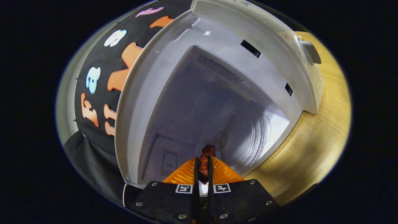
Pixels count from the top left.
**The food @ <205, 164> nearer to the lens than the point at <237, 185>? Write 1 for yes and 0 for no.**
0

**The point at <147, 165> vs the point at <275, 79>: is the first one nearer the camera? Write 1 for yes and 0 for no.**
0

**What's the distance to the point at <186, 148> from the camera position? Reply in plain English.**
About 13.7in from the camera.

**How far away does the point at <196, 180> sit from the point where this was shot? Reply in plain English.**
3.2in or so.

